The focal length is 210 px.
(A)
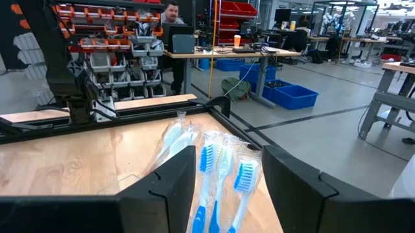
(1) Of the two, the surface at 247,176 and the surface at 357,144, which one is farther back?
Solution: The surface at 357,144.
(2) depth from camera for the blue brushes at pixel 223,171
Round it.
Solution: 0.20 m.
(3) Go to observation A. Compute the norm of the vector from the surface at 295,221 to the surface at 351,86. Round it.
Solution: 5.00 m.
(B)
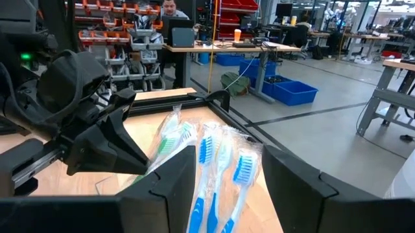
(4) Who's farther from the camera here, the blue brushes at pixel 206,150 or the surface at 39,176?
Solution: The surface at 39,176.
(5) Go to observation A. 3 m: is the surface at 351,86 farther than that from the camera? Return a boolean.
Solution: True
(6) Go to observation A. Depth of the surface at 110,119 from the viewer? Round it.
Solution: 0.57 m.
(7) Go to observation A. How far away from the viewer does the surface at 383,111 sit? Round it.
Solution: 2.38 m.
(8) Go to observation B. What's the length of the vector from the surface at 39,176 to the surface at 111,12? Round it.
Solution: 1.86 m.
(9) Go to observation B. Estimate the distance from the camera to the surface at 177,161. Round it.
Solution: 0.08 m.
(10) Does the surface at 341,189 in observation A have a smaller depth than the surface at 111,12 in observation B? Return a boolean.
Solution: True
